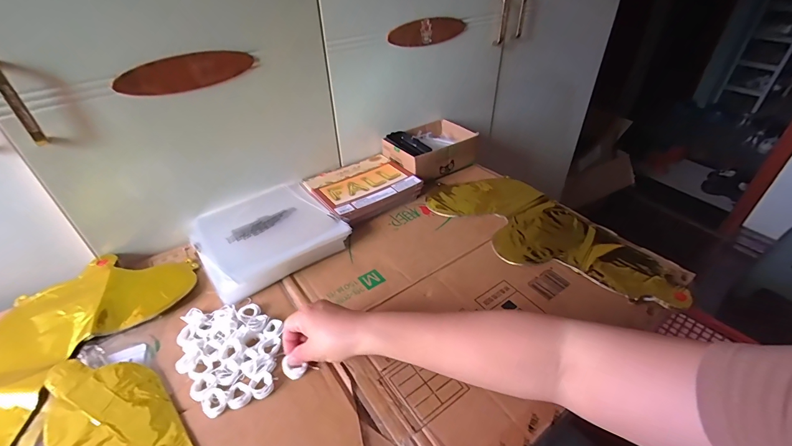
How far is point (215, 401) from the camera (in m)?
0.405
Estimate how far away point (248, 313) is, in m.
0.507
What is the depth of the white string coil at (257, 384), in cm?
42.2
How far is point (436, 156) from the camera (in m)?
0.795
